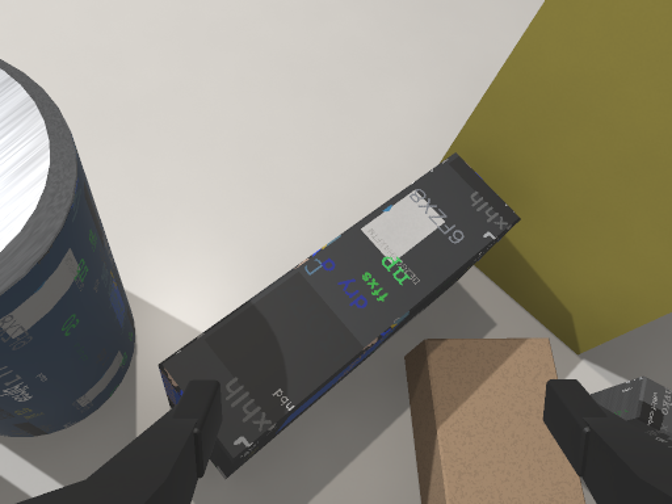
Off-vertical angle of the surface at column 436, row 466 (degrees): 1
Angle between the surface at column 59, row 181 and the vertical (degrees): 45
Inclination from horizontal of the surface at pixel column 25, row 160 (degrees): 0
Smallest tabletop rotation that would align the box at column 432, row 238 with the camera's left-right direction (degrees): 41
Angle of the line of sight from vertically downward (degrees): 27
